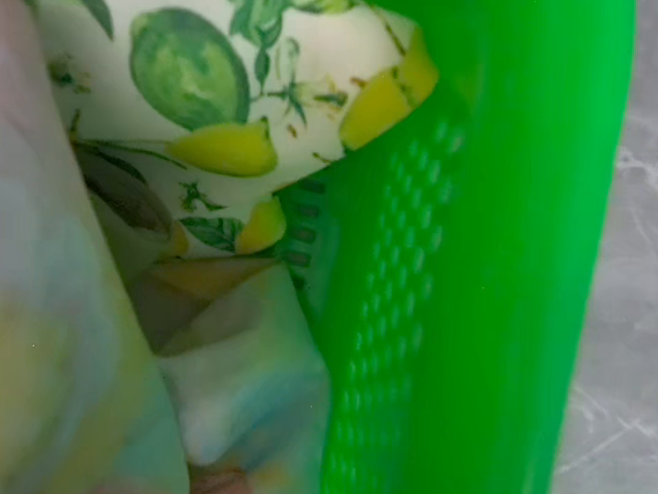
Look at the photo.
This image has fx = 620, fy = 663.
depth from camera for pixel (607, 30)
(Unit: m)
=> The camera is 0.080 m from pixel (607, 30).
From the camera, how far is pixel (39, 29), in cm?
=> I'd say 8.8 cm.
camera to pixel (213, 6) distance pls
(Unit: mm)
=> About 95 mm from the camera.
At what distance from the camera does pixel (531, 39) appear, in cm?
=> It's roughly 8.2 cm from the lens.
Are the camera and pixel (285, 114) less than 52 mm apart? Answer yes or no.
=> No.
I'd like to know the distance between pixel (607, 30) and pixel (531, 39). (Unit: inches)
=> ~0.3 in
